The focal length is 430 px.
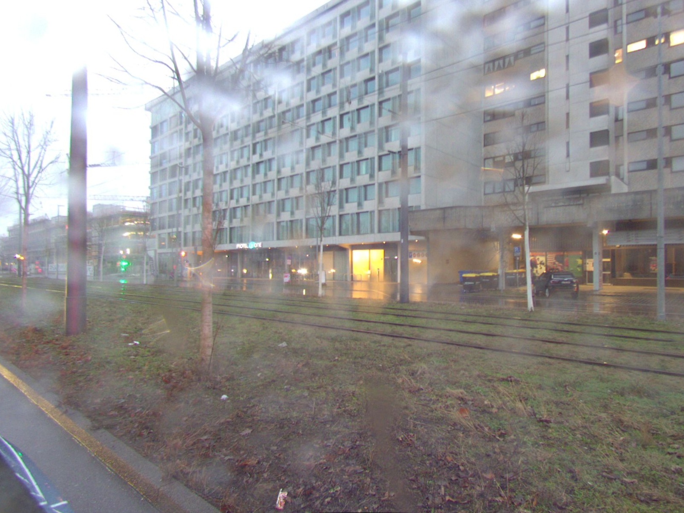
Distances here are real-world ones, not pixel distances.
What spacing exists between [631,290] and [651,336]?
25.0m

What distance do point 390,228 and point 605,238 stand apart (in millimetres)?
19140

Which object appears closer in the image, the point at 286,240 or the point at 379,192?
the point at 379,192

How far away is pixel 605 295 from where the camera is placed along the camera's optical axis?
2660 centimetres

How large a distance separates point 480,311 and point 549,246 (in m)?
28.1

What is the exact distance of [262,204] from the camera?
2318 inches

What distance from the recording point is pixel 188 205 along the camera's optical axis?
2899 inches

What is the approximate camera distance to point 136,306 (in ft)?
50.9

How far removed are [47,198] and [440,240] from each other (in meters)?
34.0

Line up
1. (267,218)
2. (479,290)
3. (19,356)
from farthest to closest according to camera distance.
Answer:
(267,218), (479,290), (19,356)

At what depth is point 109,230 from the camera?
41.5 m

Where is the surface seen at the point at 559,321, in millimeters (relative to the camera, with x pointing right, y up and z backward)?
(5637, -1629, -10799)

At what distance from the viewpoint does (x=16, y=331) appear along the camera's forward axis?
373 inches

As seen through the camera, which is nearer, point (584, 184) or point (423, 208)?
point (584, 184)

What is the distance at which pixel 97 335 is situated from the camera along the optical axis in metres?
8.74

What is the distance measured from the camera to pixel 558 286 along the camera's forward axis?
25.5 meters

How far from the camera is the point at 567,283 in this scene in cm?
2512

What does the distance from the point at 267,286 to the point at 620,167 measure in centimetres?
3838

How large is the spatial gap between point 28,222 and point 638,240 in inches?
1327

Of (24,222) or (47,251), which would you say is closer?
(24,222)

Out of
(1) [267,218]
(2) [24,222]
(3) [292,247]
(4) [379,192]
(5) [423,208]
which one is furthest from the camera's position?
(1) [267,218]

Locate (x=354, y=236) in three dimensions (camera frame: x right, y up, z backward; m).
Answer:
(1.38, 2.18, -46.84)

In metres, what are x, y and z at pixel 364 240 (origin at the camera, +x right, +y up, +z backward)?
(2.42, 1.72, -45.60)
